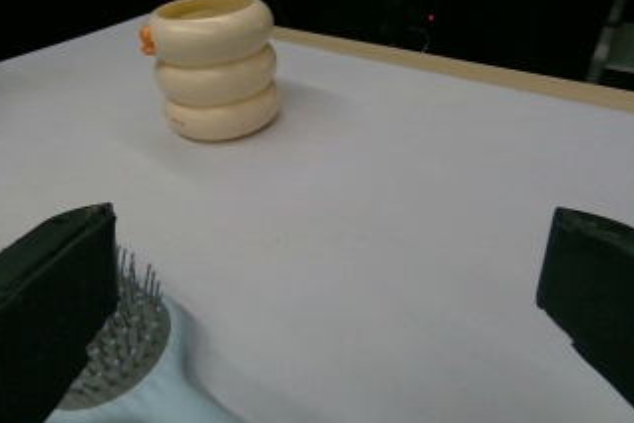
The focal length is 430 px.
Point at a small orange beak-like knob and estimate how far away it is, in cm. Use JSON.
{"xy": [148, 48], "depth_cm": 32.9}
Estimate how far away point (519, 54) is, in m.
1.349
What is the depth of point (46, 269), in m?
0.066
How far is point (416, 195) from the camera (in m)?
0.285
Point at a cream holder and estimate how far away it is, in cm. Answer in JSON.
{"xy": [205, 30], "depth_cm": 31.0}
